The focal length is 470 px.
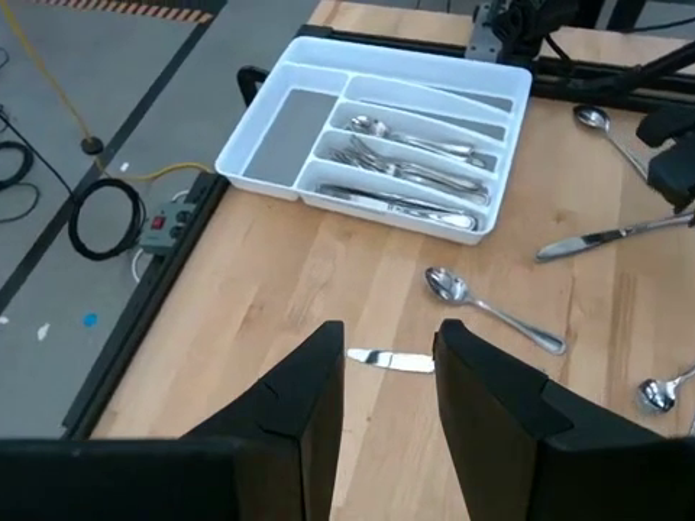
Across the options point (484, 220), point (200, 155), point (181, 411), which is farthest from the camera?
point (200, 155)

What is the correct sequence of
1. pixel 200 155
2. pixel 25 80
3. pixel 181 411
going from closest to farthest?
pixel 181 411 → pixel 200 155 → pixel 25 80

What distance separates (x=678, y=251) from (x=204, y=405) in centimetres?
60.2

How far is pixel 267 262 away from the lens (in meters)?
0.63

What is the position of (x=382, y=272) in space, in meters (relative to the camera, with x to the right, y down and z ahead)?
(0.045, 0.016, 0.602)

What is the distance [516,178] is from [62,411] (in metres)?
1.50

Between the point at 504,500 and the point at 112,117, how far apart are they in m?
2.43

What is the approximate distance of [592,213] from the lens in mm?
612

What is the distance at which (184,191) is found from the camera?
1.85 metres

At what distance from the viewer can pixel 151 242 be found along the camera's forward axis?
95.9cm

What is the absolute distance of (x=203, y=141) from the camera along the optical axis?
199.6 centimetres

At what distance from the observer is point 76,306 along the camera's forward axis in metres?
1.64

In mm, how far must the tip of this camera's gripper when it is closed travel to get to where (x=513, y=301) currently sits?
493

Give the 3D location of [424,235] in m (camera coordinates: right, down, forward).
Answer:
(0.103, -0.033, 0.623)

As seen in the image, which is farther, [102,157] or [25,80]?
[25,80]

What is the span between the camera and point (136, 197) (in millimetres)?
1669

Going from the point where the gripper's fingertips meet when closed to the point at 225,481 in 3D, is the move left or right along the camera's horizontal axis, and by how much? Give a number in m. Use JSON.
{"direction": "left", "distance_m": 0.020}

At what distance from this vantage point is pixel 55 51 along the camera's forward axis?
243.1 cm

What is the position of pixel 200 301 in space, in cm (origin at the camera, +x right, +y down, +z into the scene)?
(-19.0, 5.3, 60.7)

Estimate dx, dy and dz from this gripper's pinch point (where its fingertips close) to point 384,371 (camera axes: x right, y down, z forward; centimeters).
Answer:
(3.2, 10.7, 42.9)

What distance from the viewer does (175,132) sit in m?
2.04

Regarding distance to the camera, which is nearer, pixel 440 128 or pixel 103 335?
pixel 440 128

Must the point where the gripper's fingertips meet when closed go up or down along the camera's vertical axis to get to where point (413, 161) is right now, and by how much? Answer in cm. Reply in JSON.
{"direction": "up", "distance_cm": 15.8}

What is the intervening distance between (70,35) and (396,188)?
265.8 centimetres

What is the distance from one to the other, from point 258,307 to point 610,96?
0.59 m

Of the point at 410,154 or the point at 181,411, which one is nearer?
the point at 181,411

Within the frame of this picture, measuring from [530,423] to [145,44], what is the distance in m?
2.78
